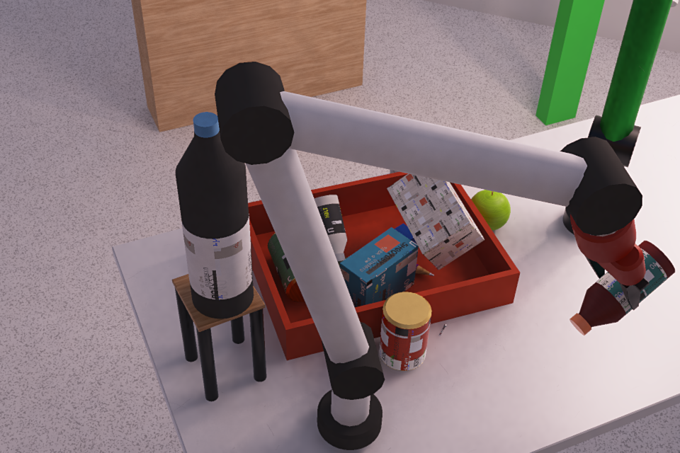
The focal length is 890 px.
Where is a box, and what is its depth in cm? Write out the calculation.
Pixel: (435, 218)
Edges: (409, 230), (459, 199)
Apparent span = √((459 - 409)² + (230 - 199)²) = 59 px
Actual span ≈ 9.7 cm
Distance = focal length · actual span / apparent span = 890 · 9.7 / 59 = 146.3 cm
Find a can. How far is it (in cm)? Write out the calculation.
Pixel: (404, 330)
Edges: (401, 370), (408, 292)
Apparent span = √((408 - 401)² + (370 - 292)²) = 78 px
Actual span ≈ 12.6 cm
Distance = focal length · actual span / apparent span = 890 · 12.6 / 78 = 143.8 cm
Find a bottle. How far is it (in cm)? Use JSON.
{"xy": [610, 295], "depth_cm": 119.9}
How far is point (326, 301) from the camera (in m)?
1.091
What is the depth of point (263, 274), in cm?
145.1
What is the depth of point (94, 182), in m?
2.959
